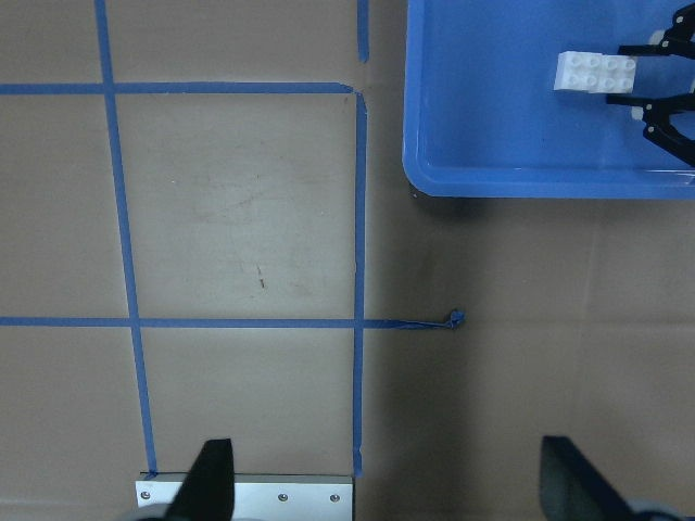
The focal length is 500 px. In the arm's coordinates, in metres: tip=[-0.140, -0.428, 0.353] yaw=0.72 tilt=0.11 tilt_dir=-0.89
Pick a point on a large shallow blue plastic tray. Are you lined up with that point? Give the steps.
Large shallow blue plastic tray: at (489, 129)
Where the gripper would land: (366, 239)
Error right in the picture: about 0.119 m
Error up in the picture: about 0.105 m
Picture right, in the arm's axes = (cos(yaw), sin(yaw)) = (cos(0.72), sin(0.72)) = (0.752, 0.659)
Picture up, in the arm's axes = (-sin(yaw), cos(yaw)) = (-0.659, 0.752)
Move = error right * picture right + error up * picture up = 0.119 * (0.752, 0.659) + 0.105 * (-0.659, 0.752) = (0.020, 0.157) m
Goal = tip + move = (-0.140, -0.428) + (0.020, 0.157) = (-0.120, -0.271) m
Length of the move = sqrt(0.020^2 + 0.157^2) = 0.158 m
Lined up (within 0.02 m)? 0.158 >= 0.02, so no
